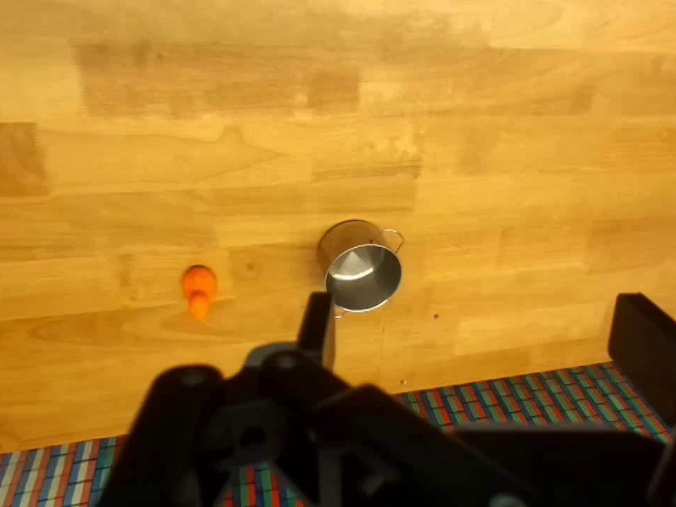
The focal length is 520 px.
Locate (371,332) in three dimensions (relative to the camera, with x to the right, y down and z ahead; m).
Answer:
(0.049, 0.115, 0.753)

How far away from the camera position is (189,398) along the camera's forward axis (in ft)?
0.337

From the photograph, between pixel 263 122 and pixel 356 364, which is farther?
pixel 356 364

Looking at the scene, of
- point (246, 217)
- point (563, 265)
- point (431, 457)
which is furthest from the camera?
point (563, 265)

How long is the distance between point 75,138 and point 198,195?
0.128 m

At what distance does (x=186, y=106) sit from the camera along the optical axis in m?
0.538

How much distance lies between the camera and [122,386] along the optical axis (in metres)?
0.717

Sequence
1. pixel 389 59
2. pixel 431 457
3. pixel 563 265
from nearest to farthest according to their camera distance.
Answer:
pixel 431 457 < pixel 389 59 < pixel 563 265

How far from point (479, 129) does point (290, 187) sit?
9.33 inches

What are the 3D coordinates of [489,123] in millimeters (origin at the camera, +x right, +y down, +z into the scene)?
(182, -156, 610)

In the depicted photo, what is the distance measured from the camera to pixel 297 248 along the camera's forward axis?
2.140ft

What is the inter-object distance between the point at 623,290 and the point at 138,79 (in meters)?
0.757

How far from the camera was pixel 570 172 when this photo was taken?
67.0 cm

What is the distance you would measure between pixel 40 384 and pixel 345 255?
42.4 cm

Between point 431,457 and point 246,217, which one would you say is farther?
point 246,217

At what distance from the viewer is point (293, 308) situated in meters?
0.702

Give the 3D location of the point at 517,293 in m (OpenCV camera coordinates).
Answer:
(0.273, 0.061, 0.769)

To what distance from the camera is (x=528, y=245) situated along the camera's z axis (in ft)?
2.370

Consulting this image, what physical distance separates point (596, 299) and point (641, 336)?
2.483 feet

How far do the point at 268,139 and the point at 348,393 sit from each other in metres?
0.505

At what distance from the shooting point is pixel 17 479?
98.6cm

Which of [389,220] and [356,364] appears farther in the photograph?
[356,364]

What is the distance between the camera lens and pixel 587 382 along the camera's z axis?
106.3cm
